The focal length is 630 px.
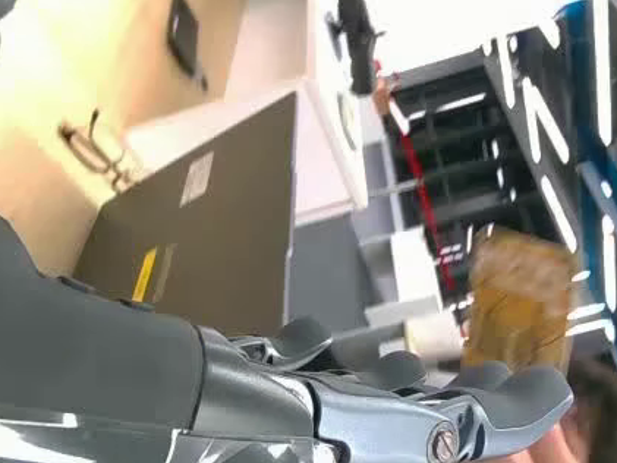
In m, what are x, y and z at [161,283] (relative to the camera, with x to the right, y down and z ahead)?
(-0.110, 0.039, 0.511)

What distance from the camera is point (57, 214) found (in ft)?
2.08

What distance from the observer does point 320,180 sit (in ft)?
2.71

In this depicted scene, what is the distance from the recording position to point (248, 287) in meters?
0.43

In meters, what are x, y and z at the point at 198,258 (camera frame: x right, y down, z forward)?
(-0.081, 0.020, 0.502)

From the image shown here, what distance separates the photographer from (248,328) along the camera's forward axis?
407 mm

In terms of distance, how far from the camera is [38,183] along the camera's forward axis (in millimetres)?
620

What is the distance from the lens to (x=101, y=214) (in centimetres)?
68.4

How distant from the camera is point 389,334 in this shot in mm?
3241

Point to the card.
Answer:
(521, 299)

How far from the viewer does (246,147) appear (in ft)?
1.90
